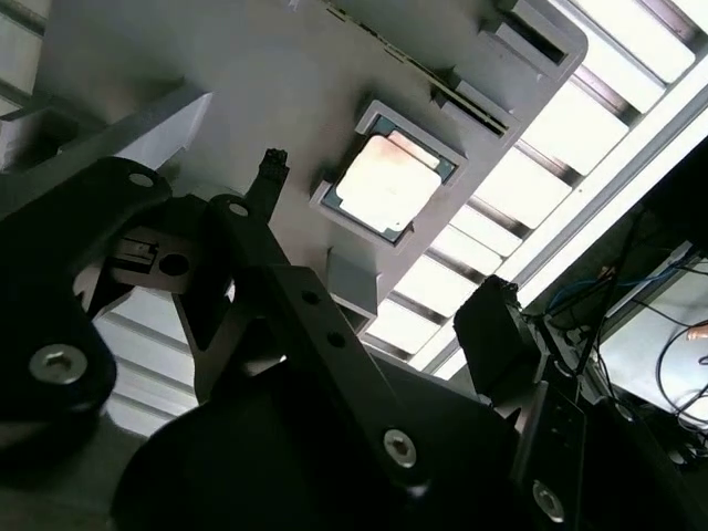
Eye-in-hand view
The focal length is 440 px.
**how far away is the spot at pixel (151, 56) from the camera in this shot
In m, please.**
Around 0.206 m.

**Need the farther of the spot at pixel (289, 481) and the spot at pixel (247, 323) from the camera.**
I'd go with the spot at pixel (247, 323).

**For this image, determine the depth of the spot at pixel (602, 330). In m, please.**
Its depth is about 1.212 m.

**Compute the norm of the vector from the spot at pixel (503, 156) to the spot at pixel (571, 232). In m, please.**
~0.071 m

